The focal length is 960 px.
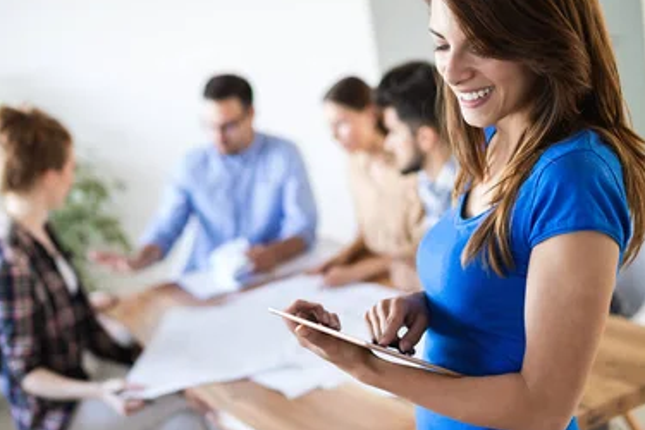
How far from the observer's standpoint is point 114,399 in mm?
2216

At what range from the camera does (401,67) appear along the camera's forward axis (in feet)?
8.67

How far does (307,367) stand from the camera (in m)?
2.11

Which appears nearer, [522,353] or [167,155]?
[522,353]

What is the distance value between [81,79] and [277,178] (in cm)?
142

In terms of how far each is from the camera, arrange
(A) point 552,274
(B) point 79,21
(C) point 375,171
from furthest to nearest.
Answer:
1. (B) point 79,21
2. (C) point 375,171
3. (A) point 552,274

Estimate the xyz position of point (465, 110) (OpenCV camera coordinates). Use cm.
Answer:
(17, -13, 118)

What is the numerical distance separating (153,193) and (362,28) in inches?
48.6

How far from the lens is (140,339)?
2614 mm

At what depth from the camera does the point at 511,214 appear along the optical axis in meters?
1.12

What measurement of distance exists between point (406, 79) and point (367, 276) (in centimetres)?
55

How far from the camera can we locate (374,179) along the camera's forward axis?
299 cm

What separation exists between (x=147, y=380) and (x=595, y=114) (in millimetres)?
1390

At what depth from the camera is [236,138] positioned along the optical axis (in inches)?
134

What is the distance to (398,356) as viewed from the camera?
3.72 ft

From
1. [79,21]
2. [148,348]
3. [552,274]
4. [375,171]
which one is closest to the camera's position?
[552,274]

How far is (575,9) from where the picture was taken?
1.09 m

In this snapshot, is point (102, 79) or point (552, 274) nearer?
point (552, 274)

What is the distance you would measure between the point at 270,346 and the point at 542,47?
1.33 meters

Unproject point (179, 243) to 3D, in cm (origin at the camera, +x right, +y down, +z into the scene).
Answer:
(-69, 14, 458)

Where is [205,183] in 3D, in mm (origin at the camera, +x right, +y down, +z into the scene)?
(-424, -115, 3452)

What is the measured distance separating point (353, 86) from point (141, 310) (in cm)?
97
